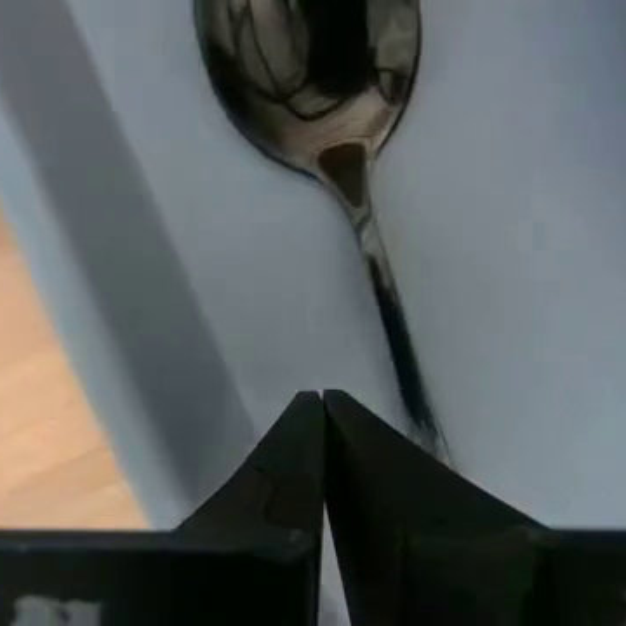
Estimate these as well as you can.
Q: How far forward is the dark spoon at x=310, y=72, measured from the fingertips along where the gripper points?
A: 30 millimetres
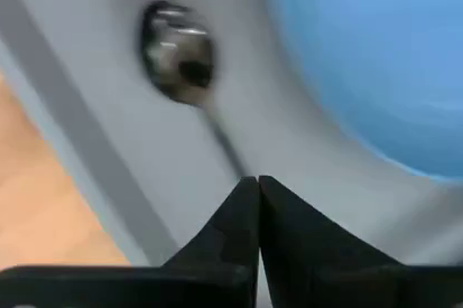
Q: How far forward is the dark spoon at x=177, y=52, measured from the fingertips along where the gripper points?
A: 93 millimetres
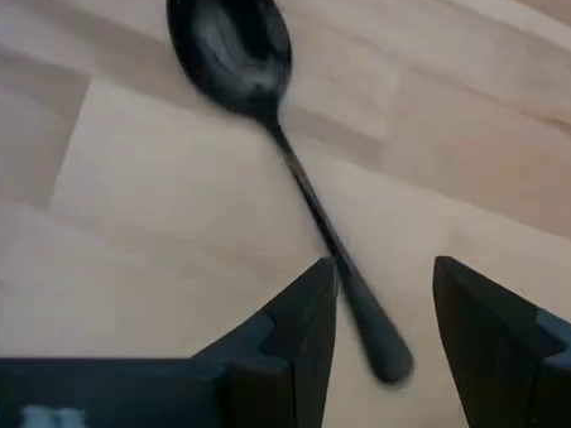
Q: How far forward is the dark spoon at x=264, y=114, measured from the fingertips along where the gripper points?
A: 58 millimetres
